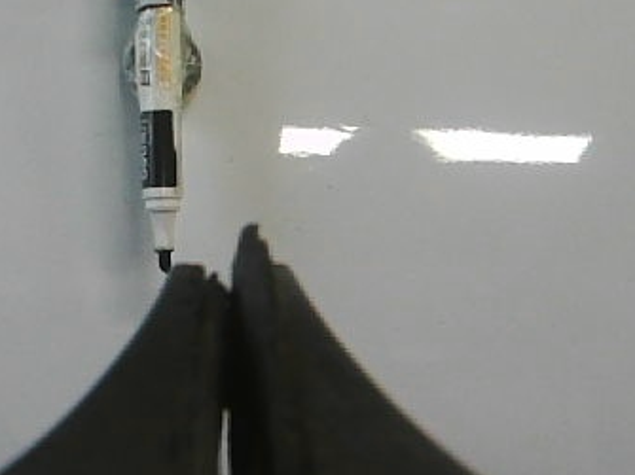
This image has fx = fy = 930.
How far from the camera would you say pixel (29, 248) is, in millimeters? about 327 mm
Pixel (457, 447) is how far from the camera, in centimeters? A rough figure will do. about 33 cm
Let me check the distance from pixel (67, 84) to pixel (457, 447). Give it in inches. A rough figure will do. about 7 in
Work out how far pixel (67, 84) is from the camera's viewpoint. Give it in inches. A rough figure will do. about 13 in
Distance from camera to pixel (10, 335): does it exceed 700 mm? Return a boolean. false
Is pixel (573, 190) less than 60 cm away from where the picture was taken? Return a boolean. true
